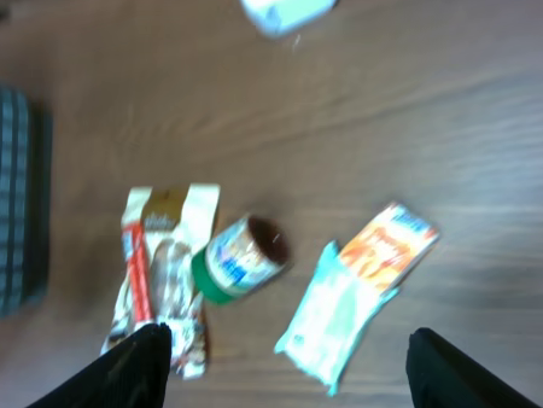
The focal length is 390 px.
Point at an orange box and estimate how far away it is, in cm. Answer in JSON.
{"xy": [384, 251], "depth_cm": 34.5}
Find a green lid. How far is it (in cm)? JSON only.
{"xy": [206, 286], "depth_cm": 39.9}
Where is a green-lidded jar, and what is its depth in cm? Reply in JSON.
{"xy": [241, 258], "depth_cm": 38.0}
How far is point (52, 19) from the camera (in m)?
0.670
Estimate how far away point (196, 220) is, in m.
0.472
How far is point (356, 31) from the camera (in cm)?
41.3
